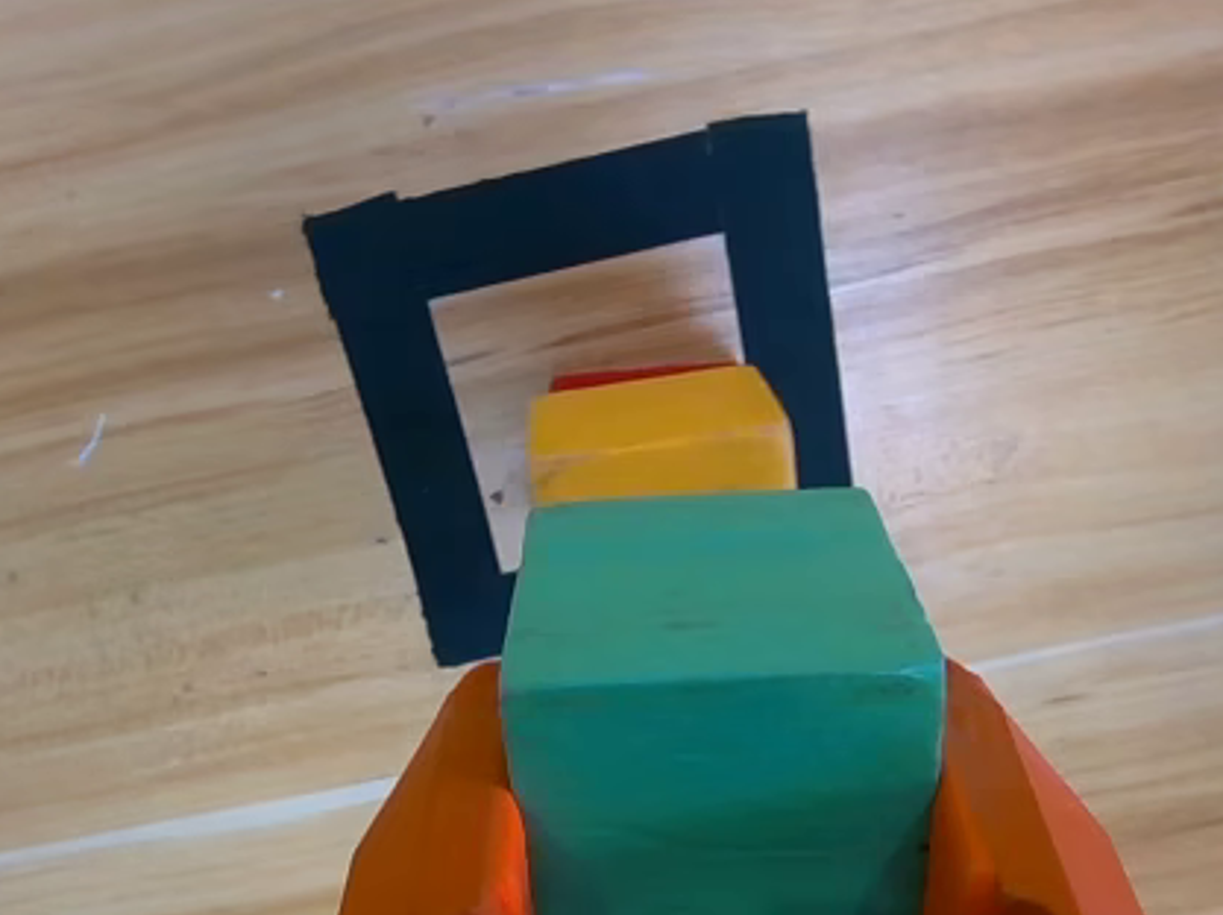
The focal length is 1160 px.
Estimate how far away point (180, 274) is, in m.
0.233
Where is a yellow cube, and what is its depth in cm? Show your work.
Position in the image: (696, 432)
Edges: (528, 442), (788, 426)
Size in pixels = sqrt((788 - 528)**2 + (442 - 426)**2) = 260 px
True size ~ 4.1 cm
Distance = focal length * true size / size in pixels = 1160 * 4.1 / 260 = 18.3 cm
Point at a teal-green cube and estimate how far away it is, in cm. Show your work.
Position in the image: (722, 661)
Edges: (507, 750), (941, 729)
Size in pixels = sqrt((941 - 507)**2 + (750 - 729)**2) = 435 px
True size ~ 4.5 cm
Distance = focal length * true size / size in pixels = 1160 * 4.5 / 435 = 12.0 cm
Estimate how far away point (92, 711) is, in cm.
27.4
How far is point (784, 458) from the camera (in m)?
0.175
